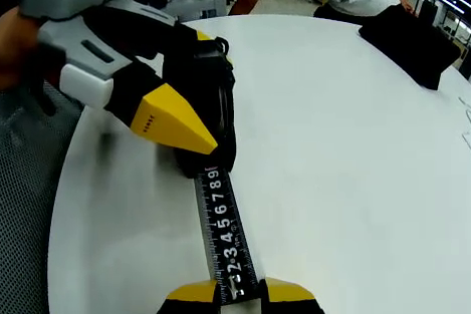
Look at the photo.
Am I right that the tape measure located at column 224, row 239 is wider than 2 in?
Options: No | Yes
No
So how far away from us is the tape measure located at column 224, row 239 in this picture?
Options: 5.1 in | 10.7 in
5.1 in
